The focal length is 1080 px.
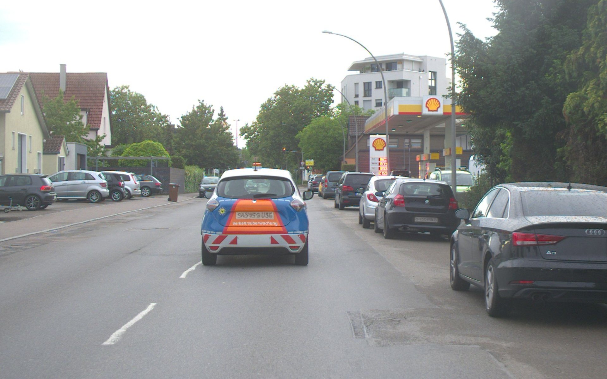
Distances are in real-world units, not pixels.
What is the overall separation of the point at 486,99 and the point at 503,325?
49.1ft

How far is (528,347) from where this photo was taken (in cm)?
930

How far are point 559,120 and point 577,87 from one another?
0.82 m

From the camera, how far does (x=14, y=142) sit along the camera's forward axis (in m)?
52.6

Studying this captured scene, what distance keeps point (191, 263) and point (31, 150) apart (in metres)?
41.8

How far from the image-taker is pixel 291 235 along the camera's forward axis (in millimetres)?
16334

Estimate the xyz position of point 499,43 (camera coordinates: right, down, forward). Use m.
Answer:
(4.93, -3.52, 27.03)

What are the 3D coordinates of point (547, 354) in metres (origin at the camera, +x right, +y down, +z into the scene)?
(2.03, 1.39, 8.96)

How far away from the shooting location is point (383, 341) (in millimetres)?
9812

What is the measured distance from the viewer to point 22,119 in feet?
177

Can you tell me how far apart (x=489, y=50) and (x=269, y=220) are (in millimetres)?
11231

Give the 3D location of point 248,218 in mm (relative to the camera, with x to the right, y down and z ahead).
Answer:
(-805, 495, 16334)

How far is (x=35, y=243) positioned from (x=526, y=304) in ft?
49.7

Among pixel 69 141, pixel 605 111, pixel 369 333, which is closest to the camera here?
pixel 369 333

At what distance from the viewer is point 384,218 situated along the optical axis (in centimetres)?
2758

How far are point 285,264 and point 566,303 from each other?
7.09m

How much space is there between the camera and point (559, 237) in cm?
1048

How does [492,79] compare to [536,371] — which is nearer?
[536,371]

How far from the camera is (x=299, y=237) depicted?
643 inches

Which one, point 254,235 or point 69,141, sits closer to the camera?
point 254,235

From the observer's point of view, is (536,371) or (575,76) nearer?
(536,371)

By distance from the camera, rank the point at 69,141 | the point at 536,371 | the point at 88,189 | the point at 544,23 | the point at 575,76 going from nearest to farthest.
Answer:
the point at 536,371
the point at 575,76
the point at 544,23
the point at 88,189
the point at 69,141

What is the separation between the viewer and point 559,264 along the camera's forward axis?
10457 millimetres
